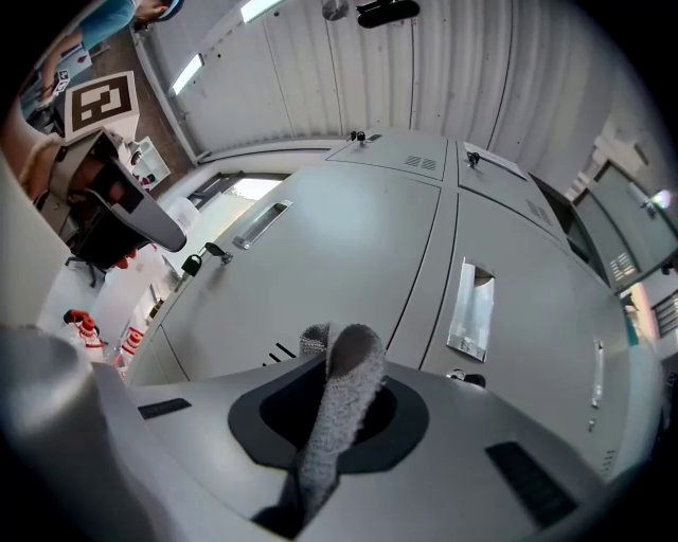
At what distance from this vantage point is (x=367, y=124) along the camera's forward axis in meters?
1.32

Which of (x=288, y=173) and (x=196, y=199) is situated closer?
(x=288, y=173)

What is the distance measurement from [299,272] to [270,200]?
175 millimetres

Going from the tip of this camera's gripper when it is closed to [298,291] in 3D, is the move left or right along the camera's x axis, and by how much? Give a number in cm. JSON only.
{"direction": "left", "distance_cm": 3.4}

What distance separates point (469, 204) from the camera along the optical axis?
8.03 inches

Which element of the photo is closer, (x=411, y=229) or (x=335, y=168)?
(x=411, y=229)

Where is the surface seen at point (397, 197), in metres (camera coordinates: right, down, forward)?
(0.090, -0.114, 0.223)

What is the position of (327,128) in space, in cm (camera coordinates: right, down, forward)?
(-12.7, -171.3, 152.4)

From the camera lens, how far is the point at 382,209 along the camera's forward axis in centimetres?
21.1

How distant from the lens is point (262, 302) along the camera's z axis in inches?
6.15

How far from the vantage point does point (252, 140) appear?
205.0 centimetres

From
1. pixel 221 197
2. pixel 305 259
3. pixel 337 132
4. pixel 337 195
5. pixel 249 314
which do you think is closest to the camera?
pixel 249 314

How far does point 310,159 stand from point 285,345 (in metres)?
2.14

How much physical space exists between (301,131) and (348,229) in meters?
2.38

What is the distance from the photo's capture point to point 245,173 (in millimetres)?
2414

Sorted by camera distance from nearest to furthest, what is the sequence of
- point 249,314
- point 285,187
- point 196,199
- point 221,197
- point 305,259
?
point 249,314 → point 305,259 → point 285,187 → point 221,197 → point 196,199

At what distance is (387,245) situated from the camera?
0.580 ft

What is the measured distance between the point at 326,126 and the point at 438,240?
85.14 inches

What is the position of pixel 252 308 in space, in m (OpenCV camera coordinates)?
(-0.090, 0.038, 0.154)

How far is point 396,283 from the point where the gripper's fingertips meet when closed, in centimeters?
8.9

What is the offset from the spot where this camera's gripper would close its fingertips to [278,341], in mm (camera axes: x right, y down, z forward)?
(-48, 10, 27)

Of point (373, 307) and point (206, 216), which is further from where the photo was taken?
point (206, 216)

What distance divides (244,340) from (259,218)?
18.4 centimetres

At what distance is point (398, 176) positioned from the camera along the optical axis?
258 mm

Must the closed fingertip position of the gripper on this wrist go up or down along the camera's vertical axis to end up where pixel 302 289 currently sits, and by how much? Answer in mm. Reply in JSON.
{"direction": "up", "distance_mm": 36}

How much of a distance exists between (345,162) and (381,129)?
36.3 cm

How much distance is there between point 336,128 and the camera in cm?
148.8
